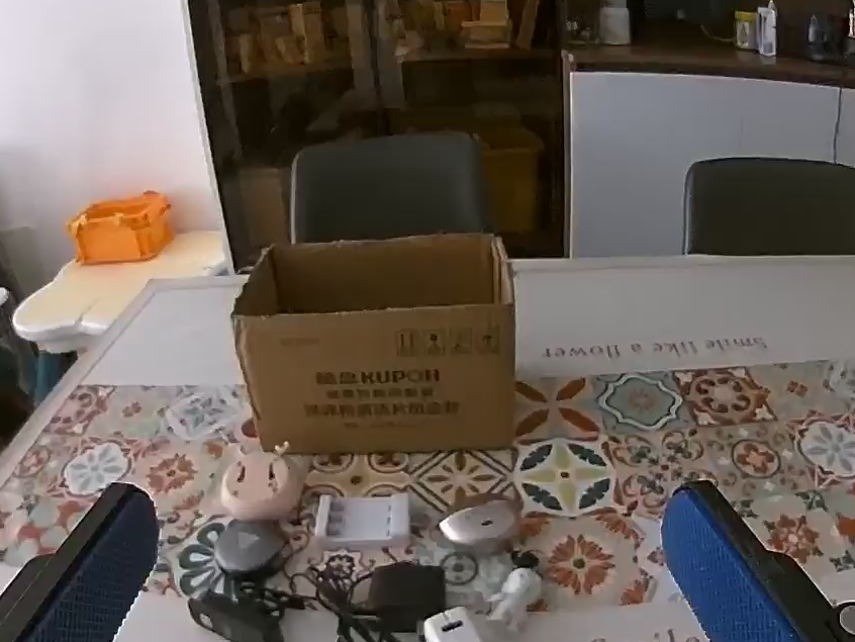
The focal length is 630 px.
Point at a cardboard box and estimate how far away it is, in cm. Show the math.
Location: (363, 343)
Edge pixels: (238, 350), (514, 340)
Apparent size = √((514 − 238)² + (350 − 340)²) = 276 px
Physical size ≈ 22.9 cm
Distance from the camera = focal length × physical size ÷ apparent size = 630 × 22.9 ÷ 276 = 52.3 cm
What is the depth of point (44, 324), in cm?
143.5
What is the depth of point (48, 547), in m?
0.470
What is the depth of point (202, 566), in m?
0.456
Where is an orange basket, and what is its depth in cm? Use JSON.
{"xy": [110, 230], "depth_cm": 168.0}
